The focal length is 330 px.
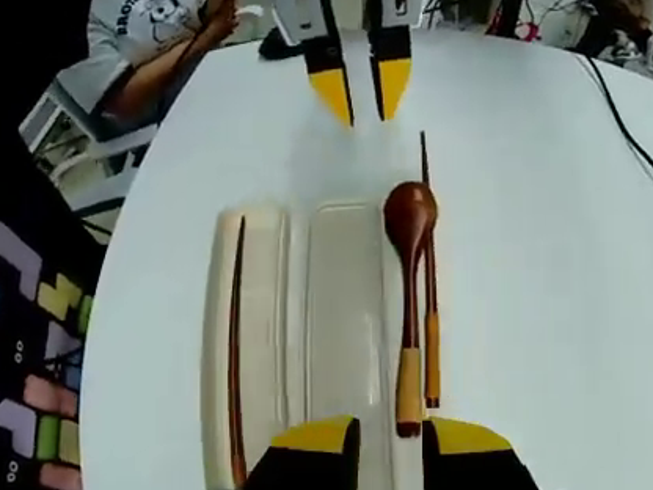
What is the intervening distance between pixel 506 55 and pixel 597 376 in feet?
1.350

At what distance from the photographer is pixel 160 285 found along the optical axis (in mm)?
248

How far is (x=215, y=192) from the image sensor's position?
28.5 cm

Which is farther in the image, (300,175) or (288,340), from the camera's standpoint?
(300,175)

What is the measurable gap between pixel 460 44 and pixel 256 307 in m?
0.418

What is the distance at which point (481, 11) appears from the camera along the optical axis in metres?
1.577

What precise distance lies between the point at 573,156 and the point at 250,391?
1.155 ft

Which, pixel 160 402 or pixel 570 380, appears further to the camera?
pixel 160 402

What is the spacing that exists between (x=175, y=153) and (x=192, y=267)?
0.152m

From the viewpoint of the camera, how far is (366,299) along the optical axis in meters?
0.216

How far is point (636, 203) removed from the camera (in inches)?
8.50

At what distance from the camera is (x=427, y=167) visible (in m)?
0.263

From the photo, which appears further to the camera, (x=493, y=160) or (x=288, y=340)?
(x=493, y=160)

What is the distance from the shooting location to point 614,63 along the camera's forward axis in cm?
104.6

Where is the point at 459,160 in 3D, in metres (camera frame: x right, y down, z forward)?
(0.112, -0.075, 0.263)

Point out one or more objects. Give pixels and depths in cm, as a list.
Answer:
- thin stick-like utensil (430, 302): 20.4 cm
- wooden spoon (410, 223): 22.6 cm
- dark chopstick (236, 349): 21.1 cm

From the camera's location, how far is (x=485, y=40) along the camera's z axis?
0.377 m

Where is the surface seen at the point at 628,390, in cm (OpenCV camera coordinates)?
(21.3, 10.5, 14.5)
